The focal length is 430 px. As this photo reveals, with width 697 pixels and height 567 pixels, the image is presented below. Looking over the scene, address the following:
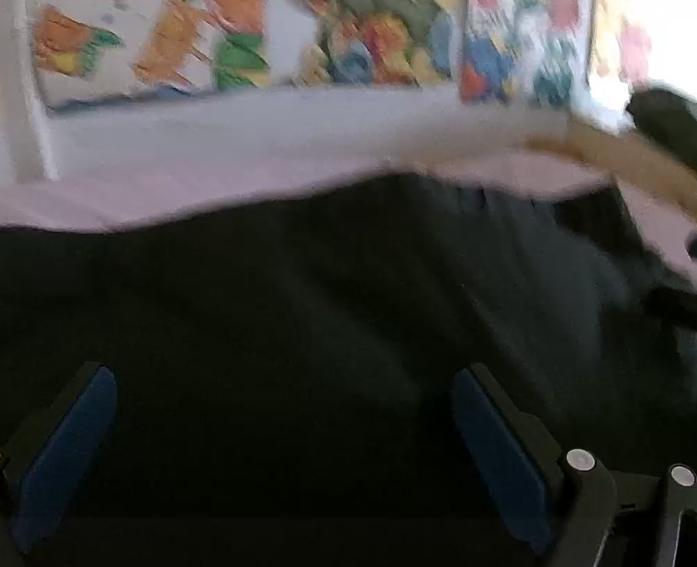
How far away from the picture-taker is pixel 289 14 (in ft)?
1.343

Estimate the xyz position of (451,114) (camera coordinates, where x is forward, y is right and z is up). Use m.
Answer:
(0.566, 0.153, 0.236)

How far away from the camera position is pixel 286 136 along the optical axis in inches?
19.36

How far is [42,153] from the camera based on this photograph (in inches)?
14.68

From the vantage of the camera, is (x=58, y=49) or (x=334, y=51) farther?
(x=334, y=51)

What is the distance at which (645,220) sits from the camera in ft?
1.268

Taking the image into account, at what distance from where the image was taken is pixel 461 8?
480 millimetres

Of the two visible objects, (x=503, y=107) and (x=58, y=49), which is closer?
(x=58, y=49)

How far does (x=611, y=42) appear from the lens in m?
0.615

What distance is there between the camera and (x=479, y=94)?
22.33 inches

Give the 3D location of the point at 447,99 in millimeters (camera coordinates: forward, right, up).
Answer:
(551, 147, 253)

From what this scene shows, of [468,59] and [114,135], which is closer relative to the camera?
[114,135]

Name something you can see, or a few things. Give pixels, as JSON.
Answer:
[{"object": "black garment", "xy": [278, 305]}]

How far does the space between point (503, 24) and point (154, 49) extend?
483mm

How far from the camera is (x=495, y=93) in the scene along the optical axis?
57.6 centimetres

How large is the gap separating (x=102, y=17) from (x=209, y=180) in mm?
215

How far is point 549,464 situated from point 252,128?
0.474 meters

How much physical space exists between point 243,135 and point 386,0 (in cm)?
24.7
